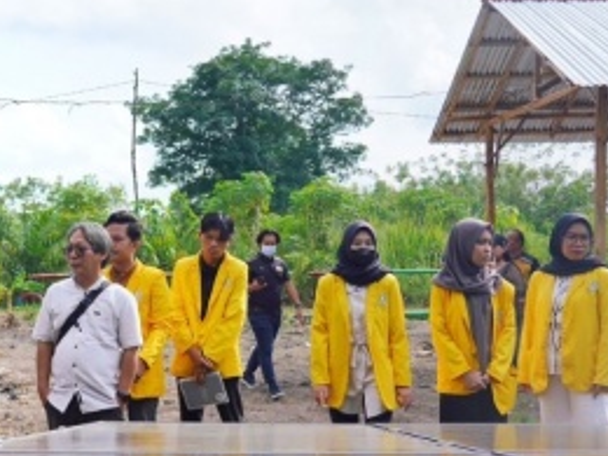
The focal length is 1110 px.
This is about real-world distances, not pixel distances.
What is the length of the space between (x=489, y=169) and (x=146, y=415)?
33.1 feet

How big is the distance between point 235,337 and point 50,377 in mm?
1309

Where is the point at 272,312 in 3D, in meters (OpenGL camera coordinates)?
(-0.34, -0.87, -11.62)

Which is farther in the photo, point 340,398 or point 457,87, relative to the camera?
point 457,87

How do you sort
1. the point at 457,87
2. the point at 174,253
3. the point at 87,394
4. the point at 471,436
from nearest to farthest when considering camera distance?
the point at 471,436
the point at 87,394
the point at 457,87
the point at 174,253

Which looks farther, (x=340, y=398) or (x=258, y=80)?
(x=258, y=80)

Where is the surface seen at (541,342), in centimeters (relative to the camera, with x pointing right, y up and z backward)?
(121, -59, -604)

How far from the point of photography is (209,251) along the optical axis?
653 centimetres

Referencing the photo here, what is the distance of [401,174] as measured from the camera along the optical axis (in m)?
36.9

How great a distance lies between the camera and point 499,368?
5.91 m

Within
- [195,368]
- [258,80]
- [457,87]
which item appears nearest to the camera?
[195,368]

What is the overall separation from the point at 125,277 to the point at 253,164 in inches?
1224

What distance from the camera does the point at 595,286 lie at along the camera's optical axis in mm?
5918

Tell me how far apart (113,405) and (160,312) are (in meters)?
0.95

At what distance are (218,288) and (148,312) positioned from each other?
47cm

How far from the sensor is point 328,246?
24137 millimetres

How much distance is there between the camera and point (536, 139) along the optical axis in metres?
17.3

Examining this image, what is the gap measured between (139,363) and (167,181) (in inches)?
1291

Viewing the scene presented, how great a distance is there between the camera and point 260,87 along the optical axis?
37673 millimetres

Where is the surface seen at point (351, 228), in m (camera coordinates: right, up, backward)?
(0.24, 0.00, -5.96)

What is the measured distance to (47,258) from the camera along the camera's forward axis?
2626cm

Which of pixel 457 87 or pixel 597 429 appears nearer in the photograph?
pixel 597 429

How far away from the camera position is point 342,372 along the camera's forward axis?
5.93 m
